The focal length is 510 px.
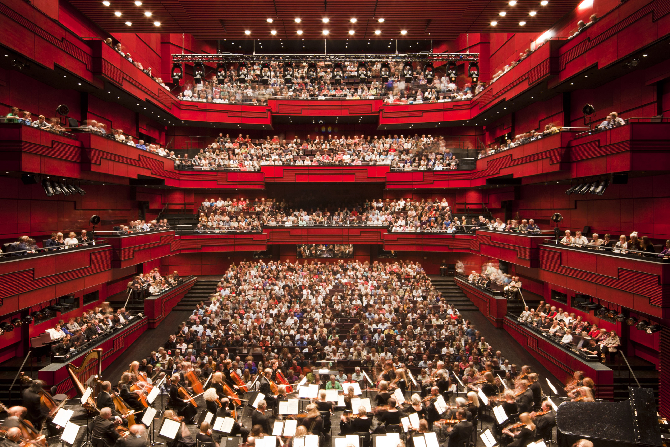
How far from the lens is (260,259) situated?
30.0m

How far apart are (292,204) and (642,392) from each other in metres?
23.9

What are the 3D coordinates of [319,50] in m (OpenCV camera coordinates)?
(-1.12, -11.74, 34.96)

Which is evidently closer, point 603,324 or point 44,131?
point 44,131

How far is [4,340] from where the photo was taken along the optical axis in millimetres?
14729

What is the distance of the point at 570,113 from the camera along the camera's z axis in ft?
67.7

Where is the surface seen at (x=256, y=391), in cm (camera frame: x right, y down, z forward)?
(-191, 407, 1213)

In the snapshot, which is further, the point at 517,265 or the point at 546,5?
the point at 517,265

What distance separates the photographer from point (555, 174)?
19341mm

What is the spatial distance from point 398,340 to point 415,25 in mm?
11676

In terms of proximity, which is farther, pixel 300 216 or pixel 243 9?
pixel 300 216

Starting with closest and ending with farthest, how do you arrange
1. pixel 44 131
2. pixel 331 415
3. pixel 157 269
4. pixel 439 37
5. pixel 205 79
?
pixel 331 415 < pixel 44 131 < pixel 439 37 < pixel 157 269 < pixel 205 79

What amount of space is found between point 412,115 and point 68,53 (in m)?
18.6

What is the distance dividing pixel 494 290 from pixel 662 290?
10580mm

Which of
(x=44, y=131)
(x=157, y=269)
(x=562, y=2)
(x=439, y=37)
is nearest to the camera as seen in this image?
(x=44, y=131)

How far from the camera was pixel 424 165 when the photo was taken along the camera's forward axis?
29.5 m

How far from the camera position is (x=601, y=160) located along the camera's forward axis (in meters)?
14.9

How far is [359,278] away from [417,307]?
4.92 meters

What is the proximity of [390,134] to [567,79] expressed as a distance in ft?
54.8

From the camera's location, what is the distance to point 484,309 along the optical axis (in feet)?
73.5

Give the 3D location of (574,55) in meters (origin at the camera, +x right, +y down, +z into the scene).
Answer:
(8.00, -5.60, 17.43)

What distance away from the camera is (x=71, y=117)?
65.9 ft

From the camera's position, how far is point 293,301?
2029cm
